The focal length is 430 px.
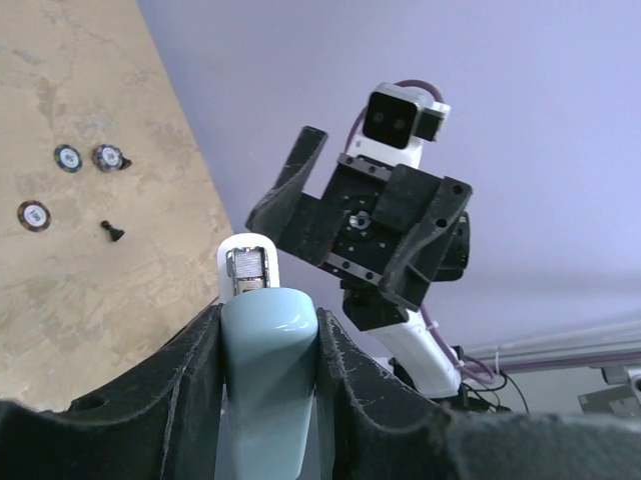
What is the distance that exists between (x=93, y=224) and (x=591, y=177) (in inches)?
30.28

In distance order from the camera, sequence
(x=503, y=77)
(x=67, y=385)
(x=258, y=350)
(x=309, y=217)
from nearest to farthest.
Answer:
1. (x=258, y=350)
2. (x=309, y=217)
3. (x=67, y=385)
4. (x=503, y=77)

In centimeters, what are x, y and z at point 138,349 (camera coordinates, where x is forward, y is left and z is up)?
(60.0, 26.2, -15.8)

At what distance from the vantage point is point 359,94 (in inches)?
29.47

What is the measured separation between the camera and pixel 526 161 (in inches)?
28.78

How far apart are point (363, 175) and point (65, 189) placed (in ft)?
1.389

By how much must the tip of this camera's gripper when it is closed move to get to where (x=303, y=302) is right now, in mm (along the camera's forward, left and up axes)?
(-23, -12, 7)

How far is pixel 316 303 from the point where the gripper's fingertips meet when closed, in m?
0.782

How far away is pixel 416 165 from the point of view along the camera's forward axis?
1.222ft

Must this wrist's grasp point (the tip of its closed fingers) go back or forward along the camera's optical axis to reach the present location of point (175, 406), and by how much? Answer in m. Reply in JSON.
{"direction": "back", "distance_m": 0.070}

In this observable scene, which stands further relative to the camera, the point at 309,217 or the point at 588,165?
the point at 588,165

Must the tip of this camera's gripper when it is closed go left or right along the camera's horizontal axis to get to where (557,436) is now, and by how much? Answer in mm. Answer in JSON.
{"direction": "right", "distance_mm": 35}

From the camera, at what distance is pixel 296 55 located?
75.1cm

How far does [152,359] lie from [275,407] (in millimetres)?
52

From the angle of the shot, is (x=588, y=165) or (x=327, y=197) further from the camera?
(x=588, y=165)

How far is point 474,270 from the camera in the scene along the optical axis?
2.679ft

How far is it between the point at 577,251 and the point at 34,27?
2.992 feet

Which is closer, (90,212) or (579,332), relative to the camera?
(90,212)

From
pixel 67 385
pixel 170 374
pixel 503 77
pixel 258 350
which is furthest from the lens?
pixel 503 77

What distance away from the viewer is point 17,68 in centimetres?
53.0

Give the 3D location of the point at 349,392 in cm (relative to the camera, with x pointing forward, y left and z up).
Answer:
(7.8, -0.5, -2.7)

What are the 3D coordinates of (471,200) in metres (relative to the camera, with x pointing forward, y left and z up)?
(0.776, -0.264, 0.070)

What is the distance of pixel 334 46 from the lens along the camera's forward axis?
0.731 m

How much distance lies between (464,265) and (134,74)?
63.5 centimetres

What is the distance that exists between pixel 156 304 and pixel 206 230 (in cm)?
19.8

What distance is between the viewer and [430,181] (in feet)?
1.104

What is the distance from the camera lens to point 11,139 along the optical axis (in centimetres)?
50.0
